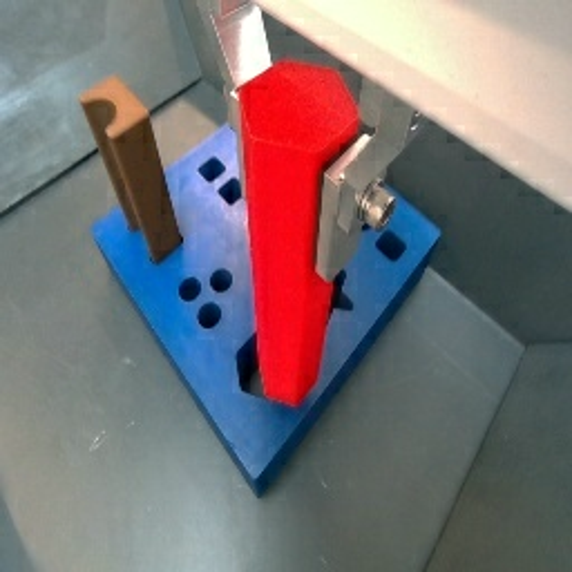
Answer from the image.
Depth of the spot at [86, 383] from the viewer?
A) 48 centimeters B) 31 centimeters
B
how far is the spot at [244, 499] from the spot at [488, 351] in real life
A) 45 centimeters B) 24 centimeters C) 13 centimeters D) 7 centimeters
B
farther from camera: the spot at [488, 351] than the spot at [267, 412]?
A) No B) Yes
B
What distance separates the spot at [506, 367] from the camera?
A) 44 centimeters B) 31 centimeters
B
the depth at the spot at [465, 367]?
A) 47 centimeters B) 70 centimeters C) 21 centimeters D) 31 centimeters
D
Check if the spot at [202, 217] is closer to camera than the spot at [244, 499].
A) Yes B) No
B
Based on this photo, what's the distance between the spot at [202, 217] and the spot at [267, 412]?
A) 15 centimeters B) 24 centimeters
A
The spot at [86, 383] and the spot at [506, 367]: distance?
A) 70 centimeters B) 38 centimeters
B
